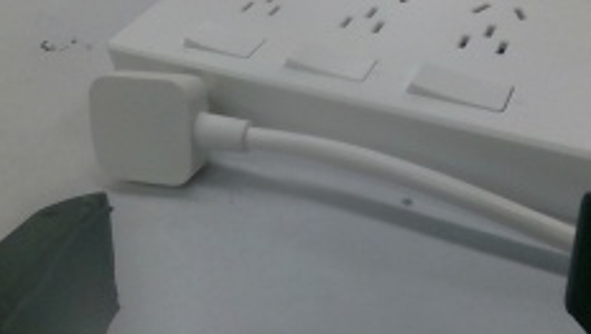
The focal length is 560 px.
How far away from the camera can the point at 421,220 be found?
0.542 ft

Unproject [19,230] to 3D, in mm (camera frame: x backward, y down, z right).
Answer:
(-81, 9, -41)

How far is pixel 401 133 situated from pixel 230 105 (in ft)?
0.212

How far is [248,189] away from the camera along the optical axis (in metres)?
0.183

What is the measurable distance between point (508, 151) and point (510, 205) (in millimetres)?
16

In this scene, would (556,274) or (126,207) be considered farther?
(126,207)

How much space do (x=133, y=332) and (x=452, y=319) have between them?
8.3 centimetres

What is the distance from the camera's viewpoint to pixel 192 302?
0.499 ft

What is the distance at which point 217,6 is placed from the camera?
0.748ft

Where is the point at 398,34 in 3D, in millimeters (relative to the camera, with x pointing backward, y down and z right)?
(-196, -46, 36)

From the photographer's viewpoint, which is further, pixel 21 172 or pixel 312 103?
pixel 21 172

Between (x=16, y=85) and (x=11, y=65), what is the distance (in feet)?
0.071

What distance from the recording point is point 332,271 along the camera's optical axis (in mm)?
155

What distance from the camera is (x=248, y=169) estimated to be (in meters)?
0.190

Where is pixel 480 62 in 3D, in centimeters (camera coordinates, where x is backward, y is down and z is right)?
(-17.9, -3.3, 5.9)

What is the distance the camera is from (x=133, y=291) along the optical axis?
0.157 m

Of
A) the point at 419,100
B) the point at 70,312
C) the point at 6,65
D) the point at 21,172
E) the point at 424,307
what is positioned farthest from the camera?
the point at 6,65

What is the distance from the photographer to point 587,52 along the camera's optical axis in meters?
0.176

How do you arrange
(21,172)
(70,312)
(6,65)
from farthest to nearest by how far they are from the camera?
1. (6,65)
2. (21,172)
3. (70,312)

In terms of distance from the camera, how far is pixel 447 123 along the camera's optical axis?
160mm

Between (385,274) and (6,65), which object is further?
(6,65)

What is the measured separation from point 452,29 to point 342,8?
43 millimetres

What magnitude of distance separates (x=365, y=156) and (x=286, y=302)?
4.7cm
